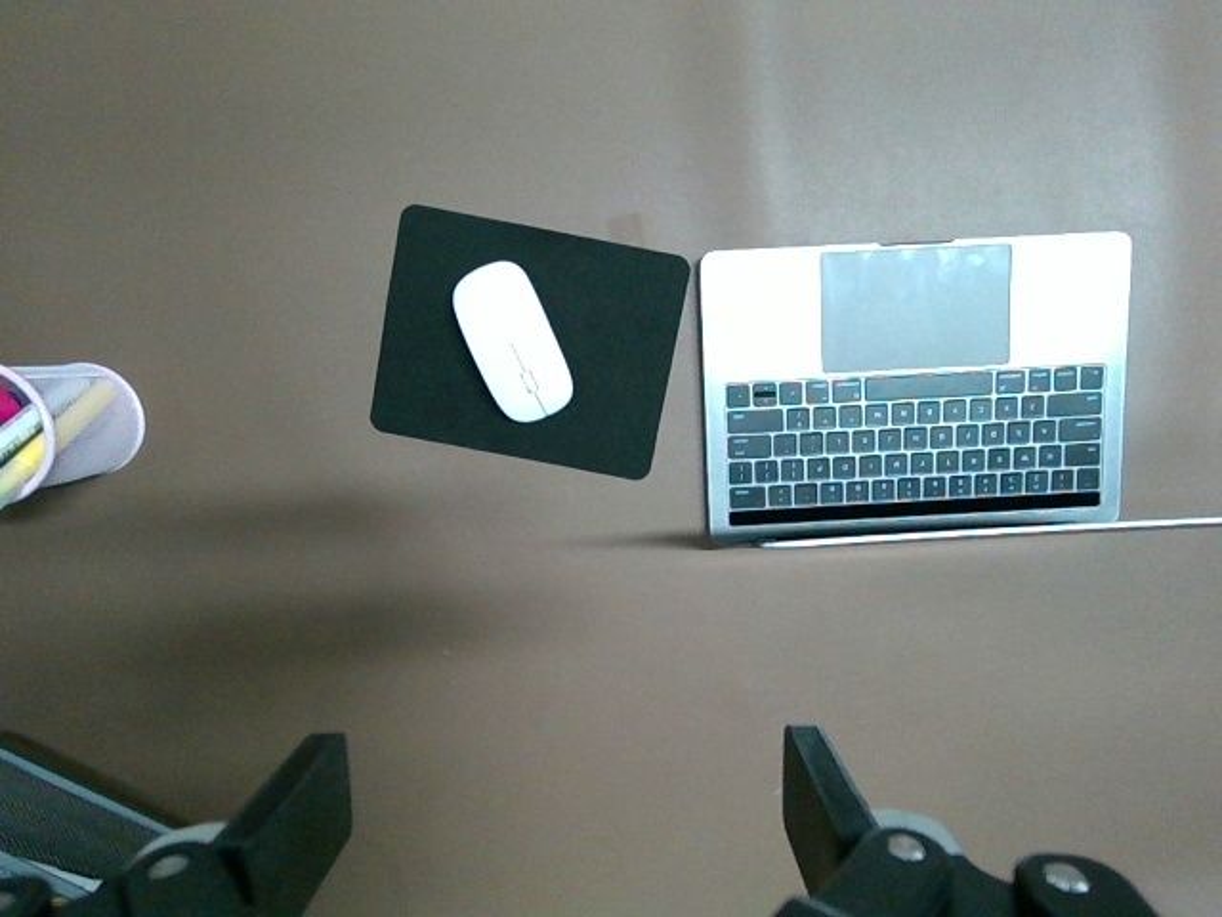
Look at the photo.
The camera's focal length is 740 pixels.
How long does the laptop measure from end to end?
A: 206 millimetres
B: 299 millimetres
B: 299 millimetres
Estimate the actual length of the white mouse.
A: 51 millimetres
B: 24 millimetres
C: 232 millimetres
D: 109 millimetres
D: 109 millimetres
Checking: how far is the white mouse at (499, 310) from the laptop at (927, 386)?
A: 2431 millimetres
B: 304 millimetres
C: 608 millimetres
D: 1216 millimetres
B: 304 millimetres
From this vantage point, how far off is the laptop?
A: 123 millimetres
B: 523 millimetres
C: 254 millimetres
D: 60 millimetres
B: 523 millimetres
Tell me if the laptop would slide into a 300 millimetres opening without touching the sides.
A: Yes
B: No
A: Yes
